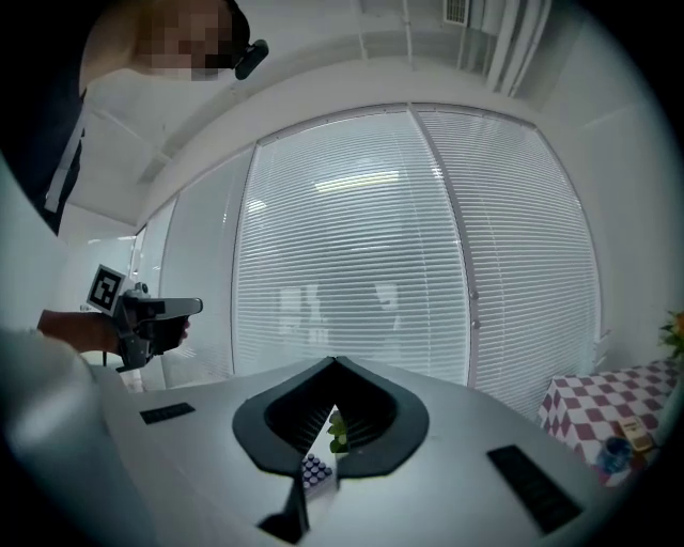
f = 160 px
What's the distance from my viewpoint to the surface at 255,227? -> 75.0 centimetres.
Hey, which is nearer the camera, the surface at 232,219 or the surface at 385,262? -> The surface at 385,262.
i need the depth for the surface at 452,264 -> 53.1 centimetres.
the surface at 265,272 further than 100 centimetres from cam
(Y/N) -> N.
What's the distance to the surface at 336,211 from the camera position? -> 66.2 centimetres.
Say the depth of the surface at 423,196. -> 58.5 centimetres.
